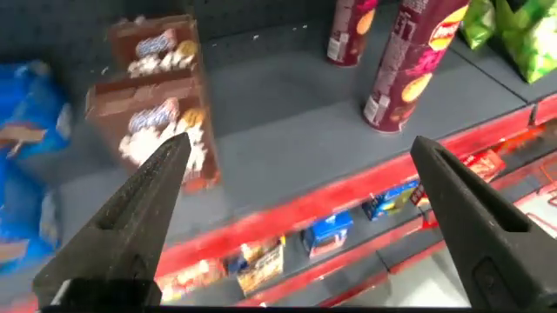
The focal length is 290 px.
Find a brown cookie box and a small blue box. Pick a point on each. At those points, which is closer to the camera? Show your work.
Brown cookie box: at (144, 109), depth ≈ 23.3 cm
Small blue box: at (324, 237), depth ≈ 62.7 cm
Depths: 23.3 < 62.7
Closer to the camera: brown cookie box
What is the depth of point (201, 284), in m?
0.623
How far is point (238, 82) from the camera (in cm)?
46.4
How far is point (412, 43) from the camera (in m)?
0.305
